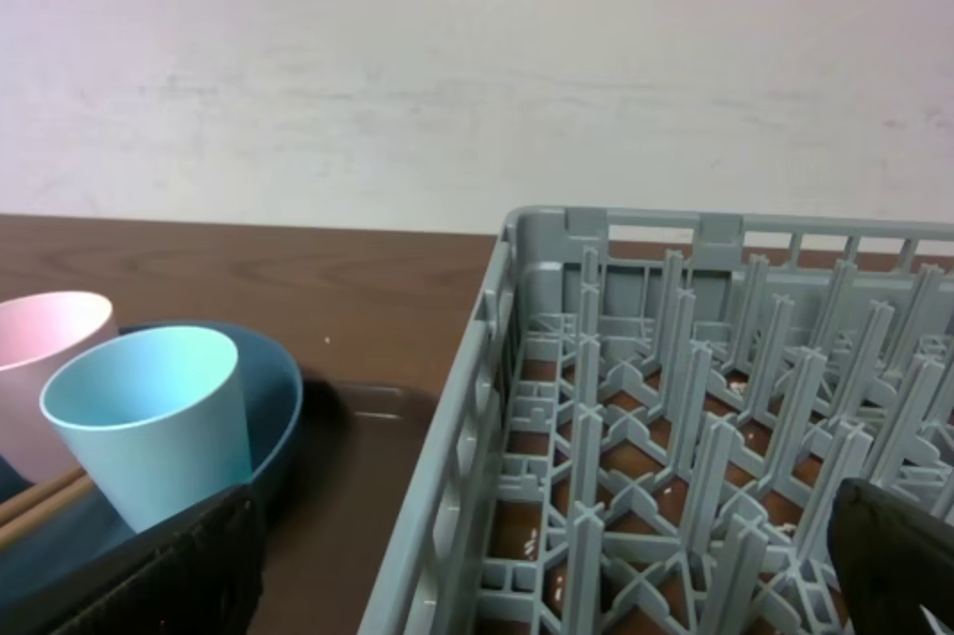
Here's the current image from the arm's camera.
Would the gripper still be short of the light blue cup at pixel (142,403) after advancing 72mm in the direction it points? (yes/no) Yes
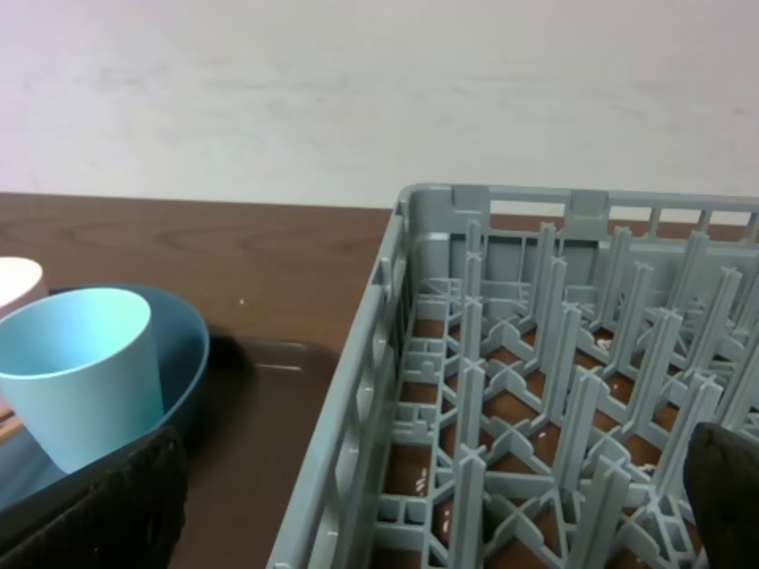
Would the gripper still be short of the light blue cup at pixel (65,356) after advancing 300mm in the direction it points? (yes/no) No
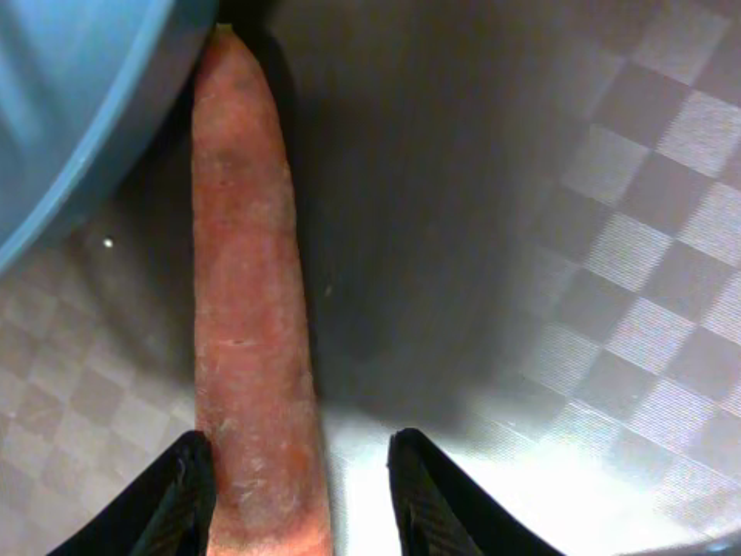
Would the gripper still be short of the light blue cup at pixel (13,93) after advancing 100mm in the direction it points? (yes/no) No
